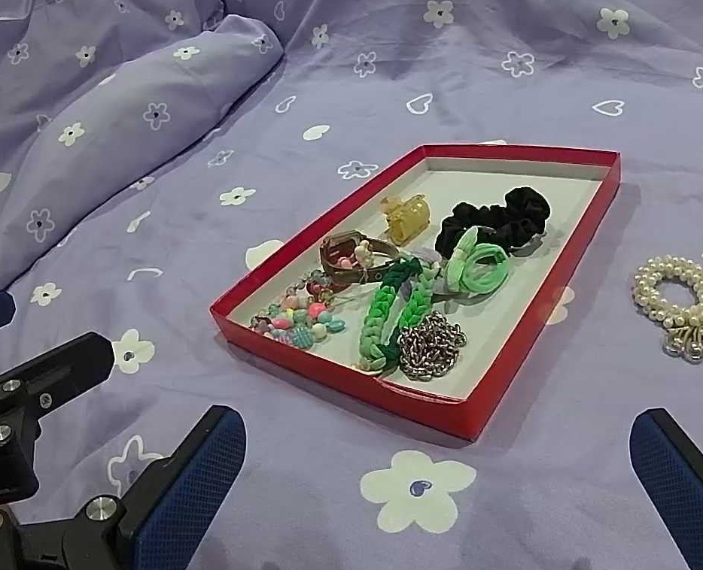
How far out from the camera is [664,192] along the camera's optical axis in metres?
0.309

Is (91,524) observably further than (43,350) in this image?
No

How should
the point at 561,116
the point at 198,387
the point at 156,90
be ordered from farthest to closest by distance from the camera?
the point at 156,90, the point at 561,116, the point at 198,387

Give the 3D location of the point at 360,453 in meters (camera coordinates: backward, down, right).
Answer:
(-0.190, 0.072, 0.002)

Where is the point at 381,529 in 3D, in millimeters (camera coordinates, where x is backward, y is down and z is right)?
(-156, 91, 8)

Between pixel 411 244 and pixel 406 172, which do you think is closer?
pixel 411 244

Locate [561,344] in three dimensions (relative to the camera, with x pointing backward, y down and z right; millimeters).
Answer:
(-228, 33, 111)

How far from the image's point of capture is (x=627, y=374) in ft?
0.650

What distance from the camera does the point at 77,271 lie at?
479mm

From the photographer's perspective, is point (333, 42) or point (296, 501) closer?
point (296, 501)

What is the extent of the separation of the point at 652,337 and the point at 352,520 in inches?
7.15

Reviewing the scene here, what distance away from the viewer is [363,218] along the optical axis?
0.417 m

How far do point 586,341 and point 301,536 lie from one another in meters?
0.173

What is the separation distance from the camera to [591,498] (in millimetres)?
143

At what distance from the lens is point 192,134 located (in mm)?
705

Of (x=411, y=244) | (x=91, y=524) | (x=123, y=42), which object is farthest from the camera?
(x=123, y=42)

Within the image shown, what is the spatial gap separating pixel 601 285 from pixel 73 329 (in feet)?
1.440

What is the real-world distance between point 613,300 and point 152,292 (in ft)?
1.196

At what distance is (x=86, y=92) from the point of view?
67.2 centimetres

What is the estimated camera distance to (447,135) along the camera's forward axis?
498 millimetres

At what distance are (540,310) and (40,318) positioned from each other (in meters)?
0.479

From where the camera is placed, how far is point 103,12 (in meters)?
0.687

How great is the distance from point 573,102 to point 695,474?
492 mm
